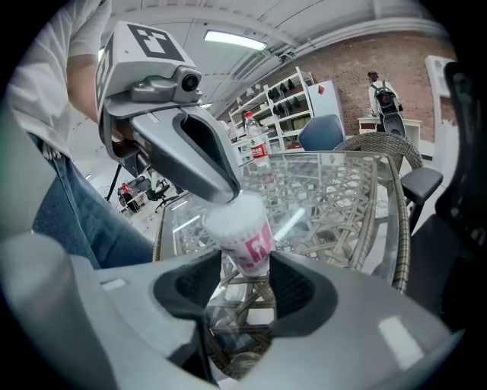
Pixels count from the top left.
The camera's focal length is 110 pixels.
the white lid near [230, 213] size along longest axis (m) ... 0.050
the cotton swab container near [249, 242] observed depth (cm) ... 8.2
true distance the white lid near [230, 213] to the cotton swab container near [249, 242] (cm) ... 2.7
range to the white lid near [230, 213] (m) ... 0.093
